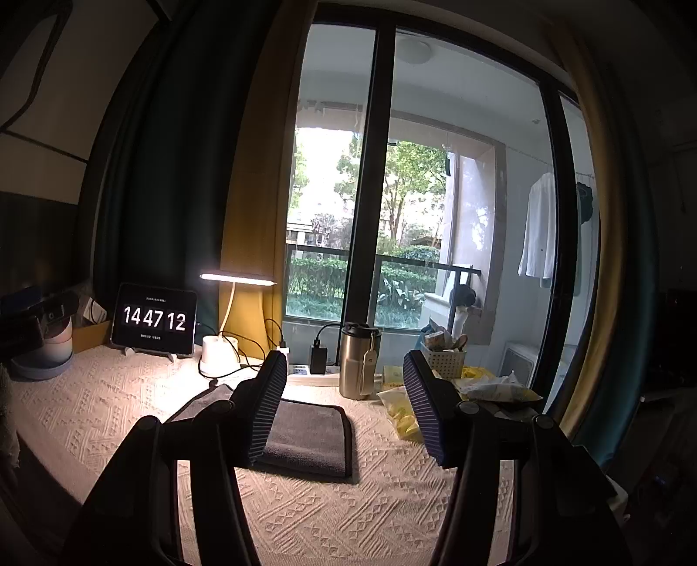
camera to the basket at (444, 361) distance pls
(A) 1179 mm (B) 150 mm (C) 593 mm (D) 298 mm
C
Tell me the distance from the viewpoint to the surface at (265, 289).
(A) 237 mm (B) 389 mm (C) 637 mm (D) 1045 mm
C
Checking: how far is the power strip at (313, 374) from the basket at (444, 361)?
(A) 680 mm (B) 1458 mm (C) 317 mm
C
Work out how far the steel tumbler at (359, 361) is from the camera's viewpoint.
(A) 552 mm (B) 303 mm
A
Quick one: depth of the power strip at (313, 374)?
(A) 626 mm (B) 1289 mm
A
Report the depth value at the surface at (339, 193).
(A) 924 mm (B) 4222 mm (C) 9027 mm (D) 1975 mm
A
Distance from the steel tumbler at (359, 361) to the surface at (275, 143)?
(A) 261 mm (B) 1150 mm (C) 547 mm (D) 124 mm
C
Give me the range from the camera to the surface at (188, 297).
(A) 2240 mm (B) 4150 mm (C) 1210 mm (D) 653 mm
D
